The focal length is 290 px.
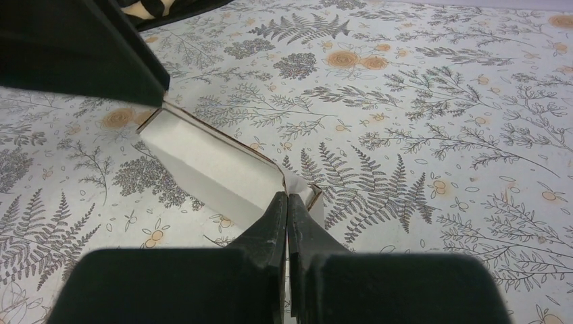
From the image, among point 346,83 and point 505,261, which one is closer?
point 505,261

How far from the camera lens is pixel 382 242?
217 mm

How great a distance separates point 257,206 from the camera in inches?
6.18

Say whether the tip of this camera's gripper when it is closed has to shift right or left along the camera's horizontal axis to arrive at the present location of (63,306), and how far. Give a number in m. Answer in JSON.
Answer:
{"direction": "left", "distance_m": 0.023}

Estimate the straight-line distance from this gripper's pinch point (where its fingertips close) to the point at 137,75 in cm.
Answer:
10.7

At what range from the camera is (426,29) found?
40.1 cm

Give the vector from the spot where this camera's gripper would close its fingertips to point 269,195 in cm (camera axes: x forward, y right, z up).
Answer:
(0.7, -0.9, 0.2)

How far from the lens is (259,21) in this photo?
1.557ft

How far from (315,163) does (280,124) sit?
0.067 metres

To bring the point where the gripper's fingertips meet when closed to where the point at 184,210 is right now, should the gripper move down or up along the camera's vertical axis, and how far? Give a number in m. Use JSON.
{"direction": "down", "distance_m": 0.021}

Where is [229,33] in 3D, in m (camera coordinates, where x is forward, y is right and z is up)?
(0.461, -0.095, 0.209)

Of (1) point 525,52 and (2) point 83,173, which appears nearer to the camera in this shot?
(2) point 83,173

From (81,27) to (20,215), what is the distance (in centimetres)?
23.5

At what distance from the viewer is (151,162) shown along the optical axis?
0.978ft

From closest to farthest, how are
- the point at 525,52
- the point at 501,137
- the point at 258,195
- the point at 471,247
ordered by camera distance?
the point at 258,195 < the point at 471,247 < the point at 501,137 < the point at 525,52

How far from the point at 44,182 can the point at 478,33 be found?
54.3 centimetres

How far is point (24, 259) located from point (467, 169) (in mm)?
383

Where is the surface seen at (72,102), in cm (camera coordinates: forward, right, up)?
(38.8, -29.1, 8.5)

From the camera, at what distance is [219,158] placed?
167mm

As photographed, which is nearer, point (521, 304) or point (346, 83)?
point (521, 304)

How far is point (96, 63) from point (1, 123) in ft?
1.165

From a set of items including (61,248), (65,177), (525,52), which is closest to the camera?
(61,248)

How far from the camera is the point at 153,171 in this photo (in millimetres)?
289

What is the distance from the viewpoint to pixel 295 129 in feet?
0.998

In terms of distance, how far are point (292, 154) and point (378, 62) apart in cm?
18.0

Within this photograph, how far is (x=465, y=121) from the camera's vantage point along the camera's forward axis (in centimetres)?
28.4

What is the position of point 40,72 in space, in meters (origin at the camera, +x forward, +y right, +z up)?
(0.142, -0.122, 0.046)
